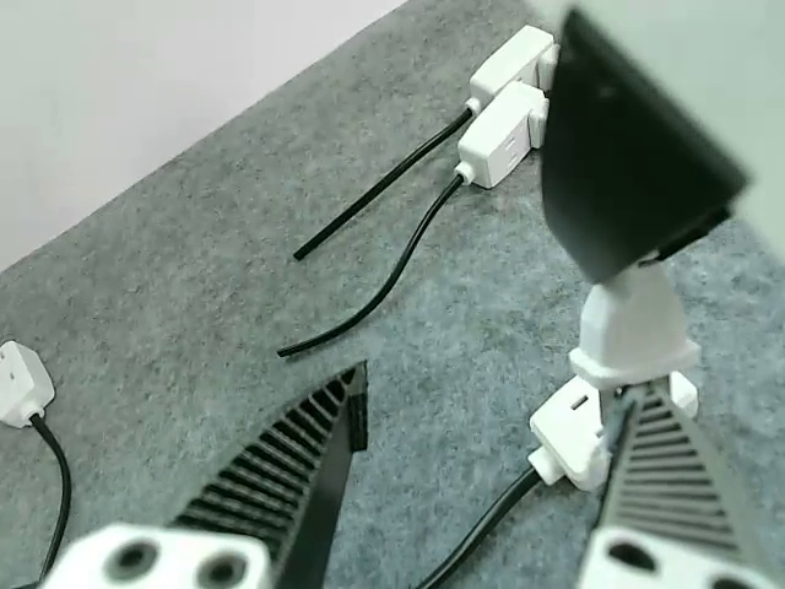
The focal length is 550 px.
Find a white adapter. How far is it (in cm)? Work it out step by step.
Position in the image: (26, 383)
Edge pixels: (27, 347), (27, 425)
Span in the image = 425 - 347 = 78 px
True span ≈ 4.5 cm
Depth = focal length * true span / span in the image = 550 * 4.5 / 78 = 31.7 cm
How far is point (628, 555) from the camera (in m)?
0.07
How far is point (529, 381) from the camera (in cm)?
21.0
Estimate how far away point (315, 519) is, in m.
0.09
